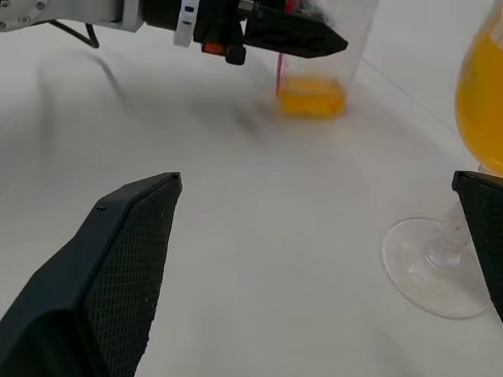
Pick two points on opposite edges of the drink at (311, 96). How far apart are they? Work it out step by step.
Physical size ≈ 5.8 cm
Edges: (278, 94), (345, 98)
Size in the image = √((345 - 278)² + (98 - 94)²) = 67 px
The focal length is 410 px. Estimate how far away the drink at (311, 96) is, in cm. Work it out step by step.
Distance = focal length × physical size / size in the image = 410 × 5.8 / 67 = 35.5 cm
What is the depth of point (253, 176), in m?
0.274
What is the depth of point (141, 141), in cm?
28.6
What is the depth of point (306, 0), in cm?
28.4
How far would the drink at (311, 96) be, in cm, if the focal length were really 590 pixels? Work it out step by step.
Distance = focal length × physical size / size in the image = 590 × 5.8 / 67 = 51.1 cm
